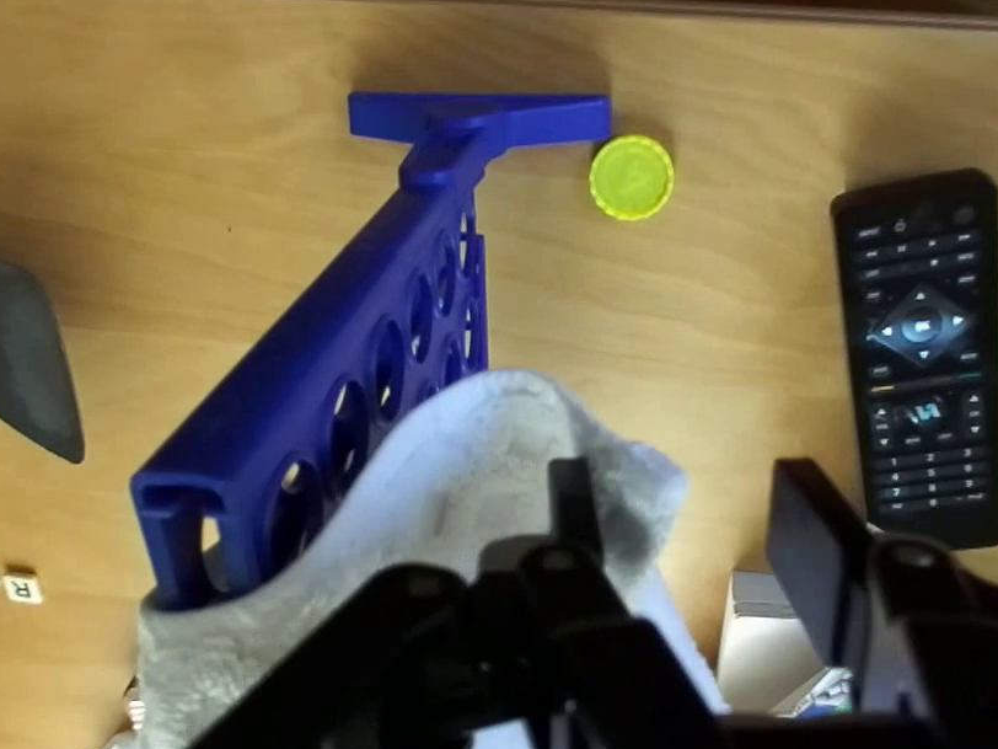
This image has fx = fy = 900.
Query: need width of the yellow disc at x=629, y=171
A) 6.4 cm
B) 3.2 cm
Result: B
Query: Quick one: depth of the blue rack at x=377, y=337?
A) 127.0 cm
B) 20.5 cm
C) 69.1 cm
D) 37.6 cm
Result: B
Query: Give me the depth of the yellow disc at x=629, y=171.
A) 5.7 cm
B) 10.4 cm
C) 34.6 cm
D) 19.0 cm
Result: C
